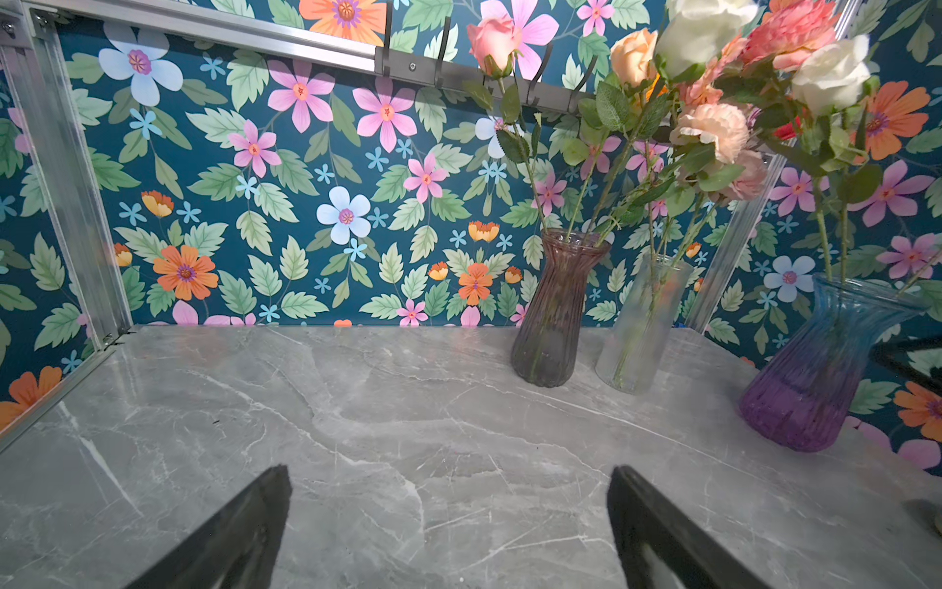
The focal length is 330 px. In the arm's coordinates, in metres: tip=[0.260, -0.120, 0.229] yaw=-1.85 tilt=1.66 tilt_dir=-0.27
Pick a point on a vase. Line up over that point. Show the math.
Vase: at (547, 338)
Going straight down, the gripper lands: below the image
Error right in the image ≈ 0.168 m
Error up in the image ≈ 0.362 m
Image right, in the arm's axes = (cos(yaw), sin(yaw)) = (cos(-1.85), sin(-1.85)) = (-0.276, -0.961)
Image up, in the arm's axes = (-sin(yaw), cos(yaw)) = (0.961, -0.276)
Move = error right · image right + error up · image up = 0.168 · (-0.276, -0.961) + 0.362 · (0.961, -0.276) = (0.302, -0.261) m
Target = tip + move = (0.260, -0.120) + (0.302, -0.261) = (0.562, -0.381) m
Length of the move = √(0.302² + (-0.261)²) = 0.399 m
Already lined up (within 0.02 m)? 0.399 ≥ 0.02, so no
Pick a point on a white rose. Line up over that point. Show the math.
White rose: at (832, 74)
Going straight down, the gripper lands: below the image
Error right in the image ≈ 0.303 m
Error up in the image ≈ 0.252 m
Image right, in the arm's axes = (cos(yaw), sin(yaw)) = (cos(-1.85), sin(-1.85)) = (-0.276, -0.961)
Image up, in the arm's axes = (-sin(yaw), cos(yaw)) = (0.961, -0.276)
Move = error right · image right + error up · image up = 0.303 · (-0.276, -0.961) + 0.252 · (0.961, -0.276) = (0.159, -0.361) m
Target = tip + move = (0.260, -0.120) + (0.159, -0.361) = (0.419, -0.481) m
Length of the move = √(0.159² + (-0.361)²) = 0.394 m
Already lined up (within 0.02 m)? 0.394 ≥ 0.02, so no
